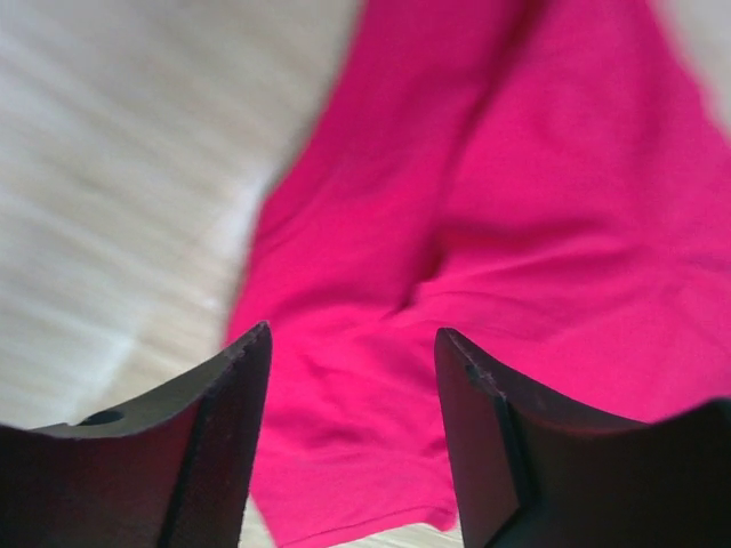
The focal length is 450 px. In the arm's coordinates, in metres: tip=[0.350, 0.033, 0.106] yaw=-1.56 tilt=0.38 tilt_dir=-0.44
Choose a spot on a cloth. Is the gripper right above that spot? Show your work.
Cloth: pixel (508, 179)
Where the gripper would land: (326, 223)
Offset right in the image ≈ 0.092 m
Offset up in the image ≈ 0.019 m
Image right, in the arm's axes = (cos(yaw), sin(yaw)) = (cos(-1.56), sin(-1.56)) = (0.011, -1.000)
Image up, in the arm's axes = (-sin(yaw), cos(yaw)) = (1.000, 0.011)
Move = offset right × image right + offset up × image up = 0.092 × (0.011, -1.000) + 0.019 × (1.000, 0.011) = (0.020, -0.092) m
Goal = tip + move = (0.350, 0.033) + (0.020, -0.092) = (0.370, -0.059) m
Distance to move = √(0.020² + (-0.092)²) = 0.094 m
Lined up (within 0.02 m)? 0.094 ≥ 0.02, so no
